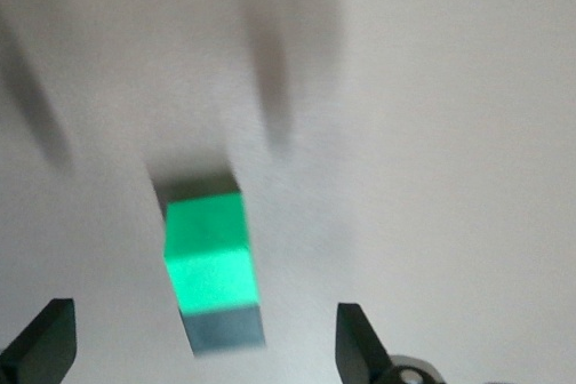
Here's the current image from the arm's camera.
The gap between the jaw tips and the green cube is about 28 mm.
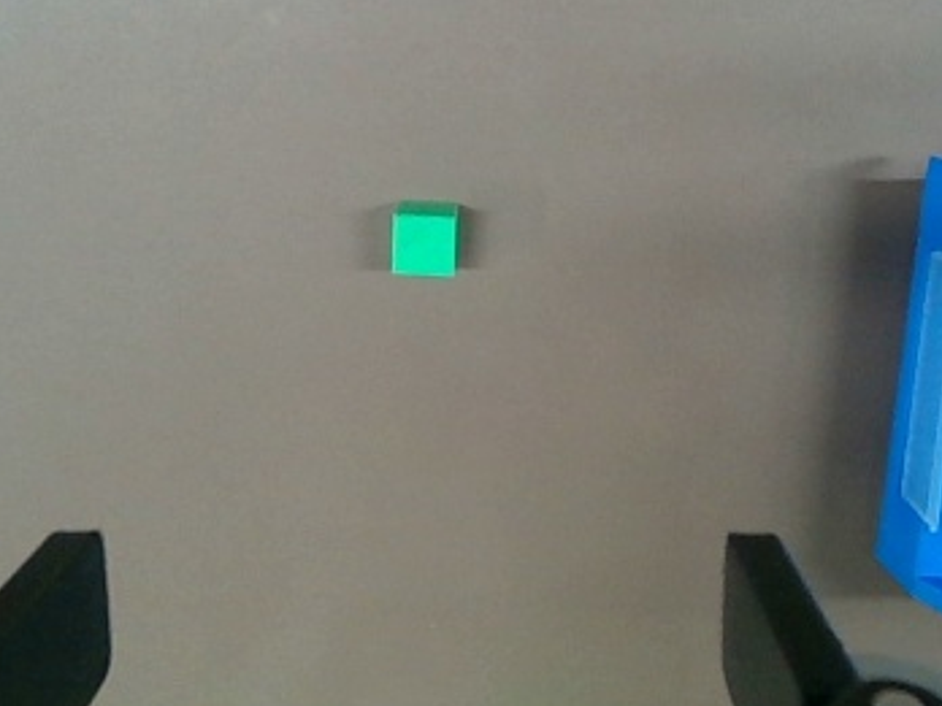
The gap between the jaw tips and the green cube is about 414 mm.
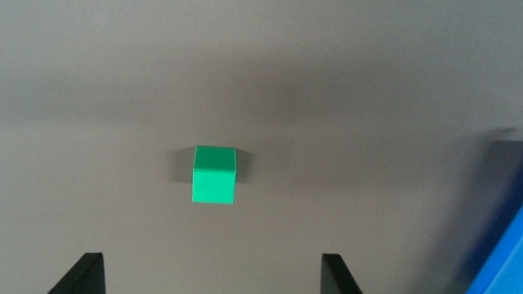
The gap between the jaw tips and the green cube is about 126 mm.
